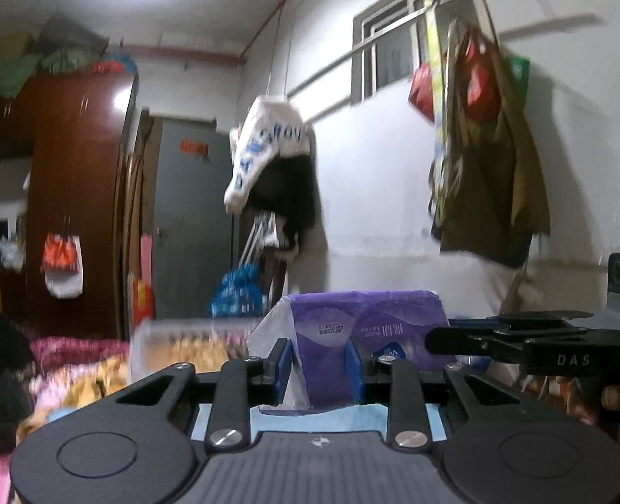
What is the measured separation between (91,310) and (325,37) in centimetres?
245.0

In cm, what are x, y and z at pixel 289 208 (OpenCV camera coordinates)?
(-9.5, -20.6, 146.9)

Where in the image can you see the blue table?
(342, 420)

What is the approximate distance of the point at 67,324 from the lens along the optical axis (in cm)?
180.1

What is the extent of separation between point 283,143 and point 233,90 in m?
1.932

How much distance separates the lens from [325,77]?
4.963ft

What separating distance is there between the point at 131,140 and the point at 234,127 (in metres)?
1.035

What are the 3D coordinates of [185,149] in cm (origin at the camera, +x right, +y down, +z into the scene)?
(-110.2, -91.8, 253.0)

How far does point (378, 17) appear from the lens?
4.035 feet

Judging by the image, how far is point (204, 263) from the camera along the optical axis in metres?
2.699

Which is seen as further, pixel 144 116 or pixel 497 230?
pixel 144 116

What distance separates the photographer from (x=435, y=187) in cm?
65.3

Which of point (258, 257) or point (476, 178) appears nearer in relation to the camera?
point (476, 178)

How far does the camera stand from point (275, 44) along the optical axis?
2.176 metres

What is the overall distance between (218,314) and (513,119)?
153.6 cm

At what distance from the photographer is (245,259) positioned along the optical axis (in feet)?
6.887

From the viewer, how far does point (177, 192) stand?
8.291 ft

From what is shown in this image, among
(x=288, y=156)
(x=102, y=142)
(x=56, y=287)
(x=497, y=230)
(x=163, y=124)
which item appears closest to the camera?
(x=497, y=230)
